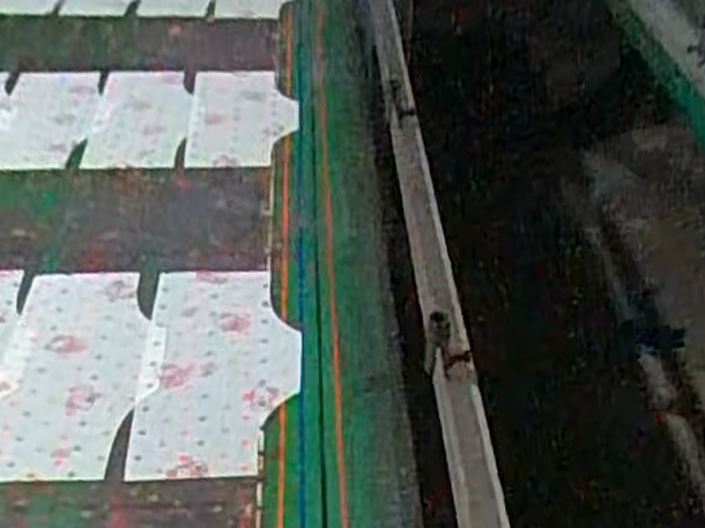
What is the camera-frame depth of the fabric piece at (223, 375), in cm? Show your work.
Opposite edges: (212, 273), (212, 478)
Real size across the view ≈ 18.1 cm
Size in pixels = 478 − 273 = 205 px
Focal length ≈ 970 px
Distance = focal length × real size / size in pixels = 970 × 18.1 / 205 = 85.6 cm
